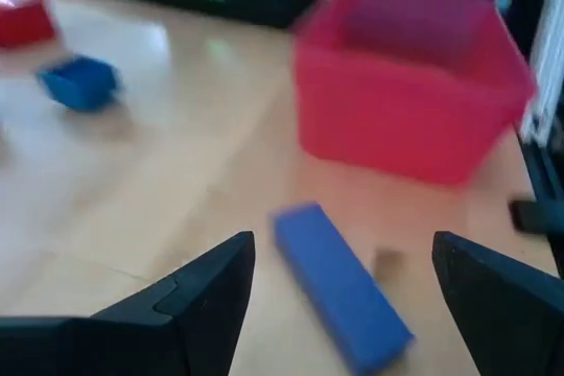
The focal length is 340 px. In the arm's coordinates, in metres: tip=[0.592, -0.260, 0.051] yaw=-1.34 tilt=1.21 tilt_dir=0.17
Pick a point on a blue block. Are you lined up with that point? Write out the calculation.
Blue block: pixel (371, 334)
Spot straight below the gripper: (320, 309)
Gap right in the image ≈ 0.019 m
Gap up in the image ≈ -0.010 m
Image right, in the arm's axes = (cos(yaw), sin(yaw)) = (cos(-1.34), sin(-1.34)) = (0.229, -0.973)
Image up, in the arm's axes = (-sin(yaw), cos(yaw)) = (0.973, 0.229)
Move = gap right · image right + gap up · image up = 0.019 · (0.229, -0.973) + (-0.010) · (0.973, 0.229) = (-0.005, -0.021) m
Goal = tip + move = (0.592, -0.260) + (-0.005, -0.021) = (0.587, -0.281) m
Length of the move = √((-0.005)² + (-0.021)²) = 0.022 m
Lined up (within 0.02 m)? 0.022 ≥ 0.02, so no
